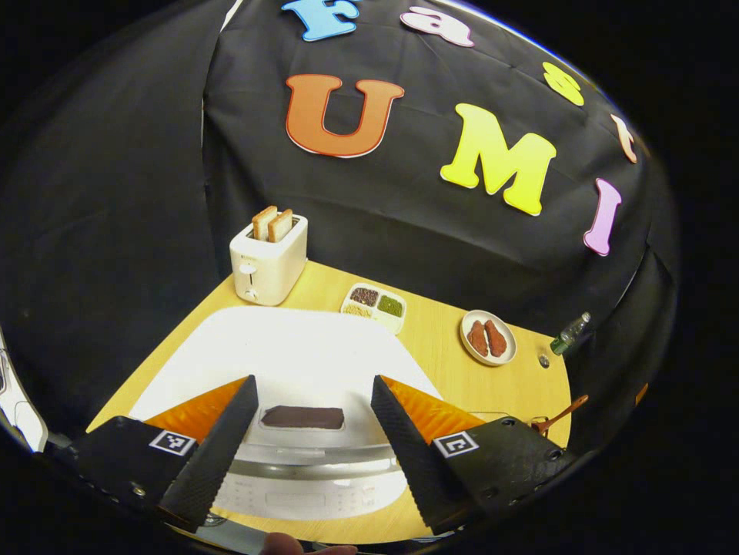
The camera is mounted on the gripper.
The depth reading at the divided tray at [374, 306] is five hundred fifty-four millimetres.
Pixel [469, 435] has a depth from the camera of seventy-four millimetres.
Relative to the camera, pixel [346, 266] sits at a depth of seven hundred forty millimetres.
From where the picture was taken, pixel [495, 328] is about five hundred seventy-six millimetres away.
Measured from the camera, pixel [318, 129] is five hundred twenty-four millimetres away.
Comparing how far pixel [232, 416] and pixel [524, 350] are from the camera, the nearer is pixel [232, 416].
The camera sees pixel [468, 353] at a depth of five hundred twelve millimetres.
